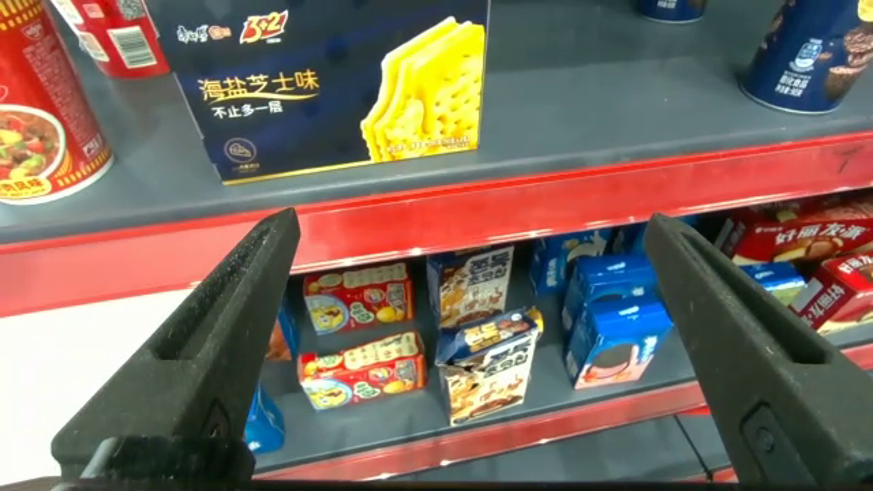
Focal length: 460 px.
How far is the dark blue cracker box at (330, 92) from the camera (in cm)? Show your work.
Real size ≈ 15.2 cm
Opposite edges: (183, 92), (480, 92)
Size in the image = 480 − 183 = 297 px
Distance from the camera = focal length × real size / size in the image = 460 × 15.2 / 297 = 23.5 cm
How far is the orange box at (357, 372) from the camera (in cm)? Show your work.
Real size ≈ 14.6 cm
Opposite edges: (301, 384), (423, 359)
Size in the image = √((423 − 301)² + (384 − 359)²) = 125 px
Distance from the camera = focal length × real size / size in the image = 460 × 14.6 / 125 = 53.7 cm
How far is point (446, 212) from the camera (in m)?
0.264
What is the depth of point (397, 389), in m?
0.593
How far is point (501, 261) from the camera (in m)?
0.587
